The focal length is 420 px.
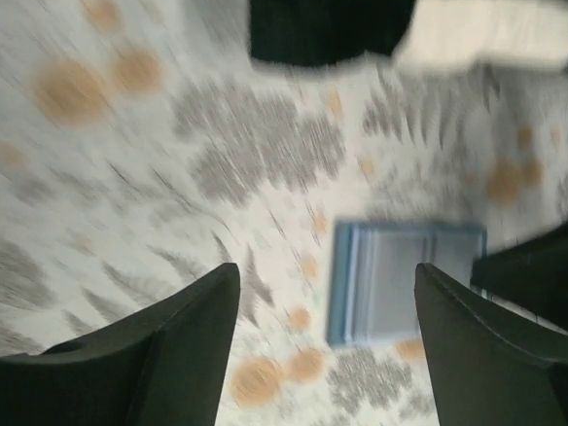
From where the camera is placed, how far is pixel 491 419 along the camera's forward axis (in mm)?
77

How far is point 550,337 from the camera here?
0.245ft

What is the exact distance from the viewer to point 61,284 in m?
0.283

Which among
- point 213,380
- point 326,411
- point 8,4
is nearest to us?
point 213,380

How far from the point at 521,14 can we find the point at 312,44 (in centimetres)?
12.8

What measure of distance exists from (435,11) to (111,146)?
0.212 m

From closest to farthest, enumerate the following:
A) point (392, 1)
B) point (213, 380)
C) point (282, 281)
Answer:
point (213, 380) < point (392, 1) < point (282, 281)

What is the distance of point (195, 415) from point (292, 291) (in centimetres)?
22.6

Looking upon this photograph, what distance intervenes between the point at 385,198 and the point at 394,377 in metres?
0.162

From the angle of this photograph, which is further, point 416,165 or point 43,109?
point 416,165

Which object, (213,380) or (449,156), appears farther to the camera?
(449,156)

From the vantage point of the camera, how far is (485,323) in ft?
0.276

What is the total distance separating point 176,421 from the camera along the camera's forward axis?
0.094 m

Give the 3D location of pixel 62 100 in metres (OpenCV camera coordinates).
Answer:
(-0.135, -0.069, 0.274)

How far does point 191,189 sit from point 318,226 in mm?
101

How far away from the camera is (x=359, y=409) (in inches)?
14.10

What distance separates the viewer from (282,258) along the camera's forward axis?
32.6 cm

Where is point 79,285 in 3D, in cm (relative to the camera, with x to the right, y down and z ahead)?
(-13.1, 4.7, 28.6)

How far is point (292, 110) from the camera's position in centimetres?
31.8

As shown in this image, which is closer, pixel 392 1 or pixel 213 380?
pixel 213 380

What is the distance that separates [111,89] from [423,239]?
0.259m

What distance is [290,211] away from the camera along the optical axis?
324 millimetres

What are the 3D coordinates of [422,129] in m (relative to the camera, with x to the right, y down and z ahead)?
(0.122, -0.073, 0.355)
